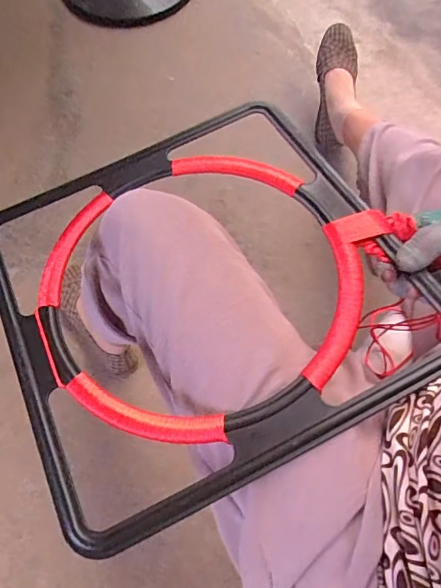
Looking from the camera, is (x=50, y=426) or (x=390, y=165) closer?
(x=50, y=426)

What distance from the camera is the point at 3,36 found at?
119.9cm

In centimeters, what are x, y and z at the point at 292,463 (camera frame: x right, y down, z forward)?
(4.9, 11.7, 32.0)

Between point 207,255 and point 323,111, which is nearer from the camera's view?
point 207,255

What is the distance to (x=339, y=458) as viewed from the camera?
0.32 metres

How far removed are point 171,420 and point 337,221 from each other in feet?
0.72

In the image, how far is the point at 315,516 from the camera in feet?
1.00

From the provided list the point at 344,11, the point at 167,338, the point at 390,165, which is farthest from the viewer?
the point at 344,11

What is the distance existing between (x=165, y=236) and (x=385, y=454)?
0.24 metres

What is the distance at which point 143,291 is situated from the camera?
0.39 meters

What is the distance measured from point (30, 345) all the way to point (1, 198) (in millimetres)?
727

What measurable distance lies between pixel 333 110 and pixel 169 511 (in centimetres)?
82.9

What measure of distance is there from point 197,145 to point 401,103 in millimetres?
761

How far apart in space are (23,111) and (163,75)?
35.1 centimetres

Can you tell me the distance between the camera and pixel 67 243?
426 mm

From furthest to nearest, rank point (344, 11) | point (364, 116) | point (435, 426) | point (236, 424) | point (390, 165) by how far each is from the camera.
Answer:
point (344, 11), point (364, 116), point (390, 165), point (236, 424), point (435, 426)

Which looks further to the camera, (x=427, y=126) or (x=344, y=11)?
(x=344, y=11)

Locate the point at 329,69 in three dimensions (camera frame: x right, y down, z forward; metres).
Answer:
(0.220, -0.456, 0.944)

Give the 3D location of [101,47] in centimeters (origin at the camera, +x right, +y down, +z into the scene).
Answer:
(-30.2, -61.9, 114.1)

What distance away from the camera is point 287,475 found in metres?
0.32

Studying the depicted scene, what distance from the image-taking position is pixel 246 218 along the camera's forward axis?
96.9 centimetres

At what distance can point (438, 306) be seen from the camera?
360mm

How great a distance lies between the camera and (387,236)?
396 millimetres
